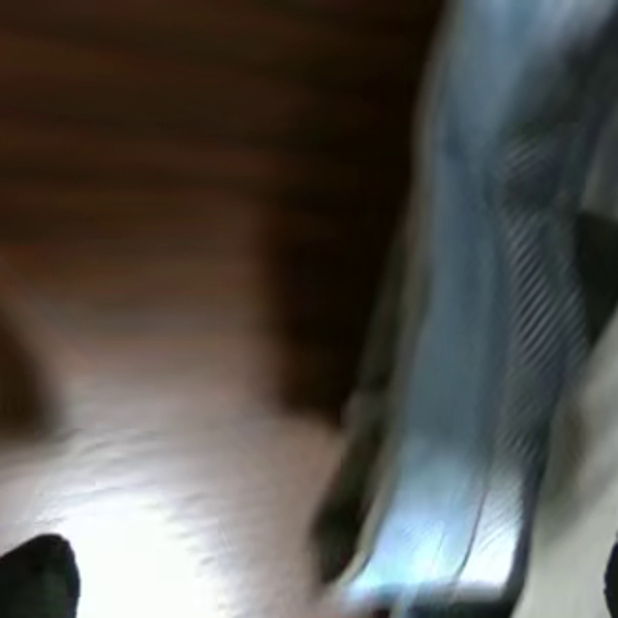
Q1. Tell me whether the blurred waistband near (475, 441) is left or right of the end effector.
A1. right

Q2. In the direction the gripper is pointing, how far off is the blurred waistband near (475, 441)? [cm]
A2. 2.9

